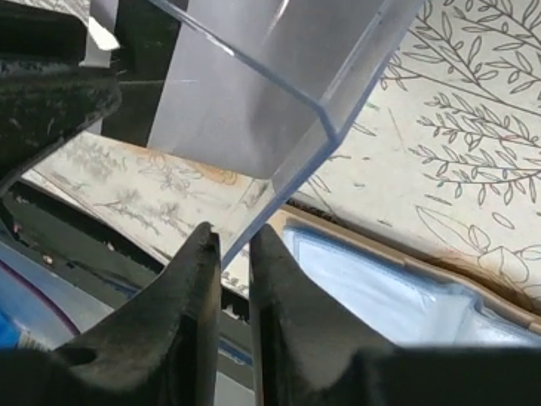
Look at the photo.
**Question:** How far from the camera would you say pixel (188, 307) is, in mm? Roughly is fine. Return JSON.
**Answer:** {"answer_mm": 96}

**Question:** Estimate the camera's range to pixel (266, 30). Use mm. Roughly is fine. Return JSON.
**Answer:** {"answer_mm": 126}

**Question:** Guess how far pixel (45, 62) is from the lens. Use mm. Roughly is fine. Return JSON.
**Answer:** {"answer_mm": 117}

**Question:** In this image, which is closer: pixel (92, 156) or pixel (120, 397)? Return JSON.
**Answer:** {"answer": "pixel (120, 397)"}

